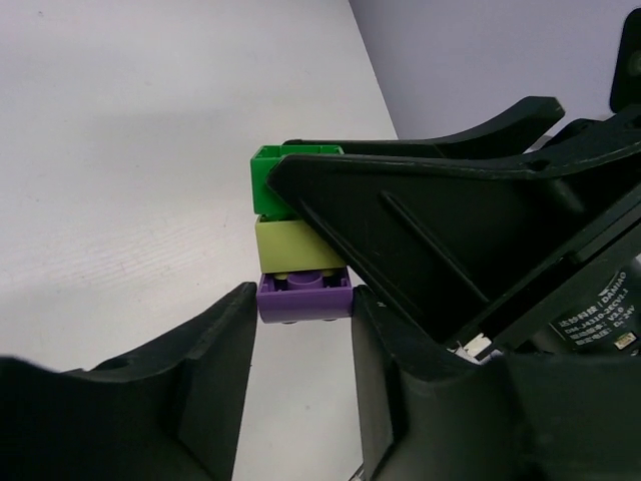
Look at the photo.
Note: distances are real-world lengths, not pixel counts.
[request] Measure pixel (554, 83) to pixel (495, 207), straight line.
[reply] My estimate is 54.2 cm.
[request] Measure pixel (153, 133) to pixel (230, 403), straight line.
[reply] My estimate is 29.7 cm.
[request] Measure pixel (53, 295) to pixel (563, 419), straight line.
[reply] My estimate is 29.8 cm.
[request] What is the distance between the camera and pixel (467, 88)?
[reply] The camera is 60.7 cm from pixel (467, 88).
